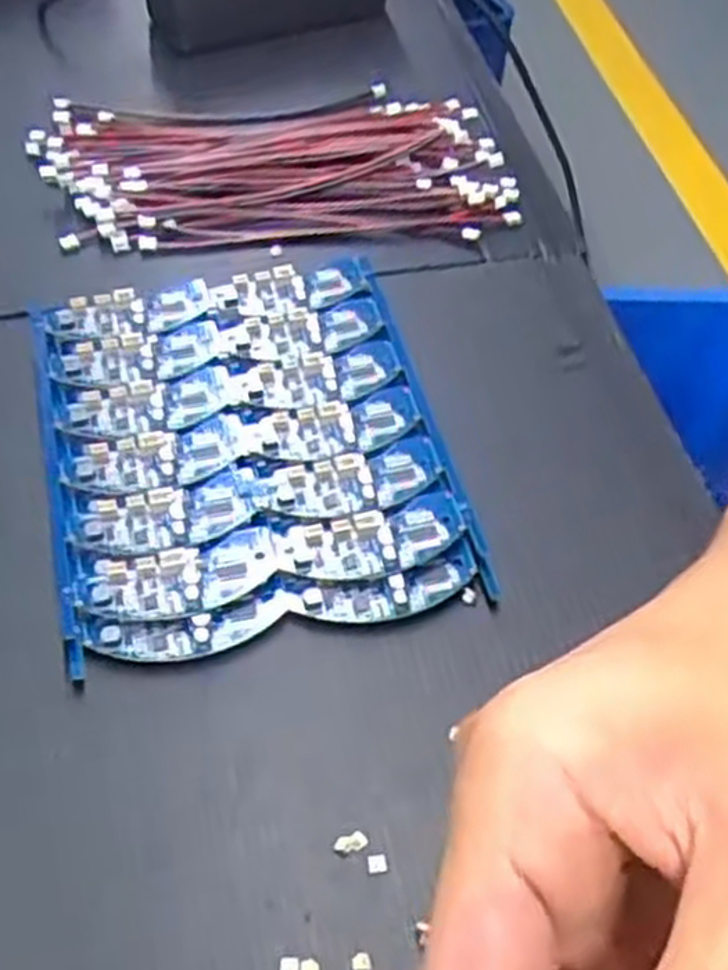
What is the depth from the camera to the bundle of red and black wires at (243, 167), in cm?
48.4
